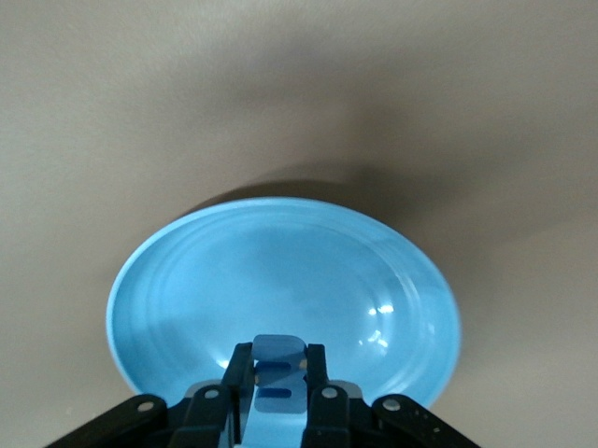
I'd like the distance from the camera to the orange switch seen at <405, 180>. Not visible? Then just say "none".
none
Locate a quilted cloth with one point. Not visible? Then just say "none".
none
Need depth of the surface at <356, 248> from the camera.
approximately 19.1 centimetres
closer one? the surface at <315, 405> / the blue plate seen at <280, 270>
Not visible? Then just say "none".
the surface at <315, 405>
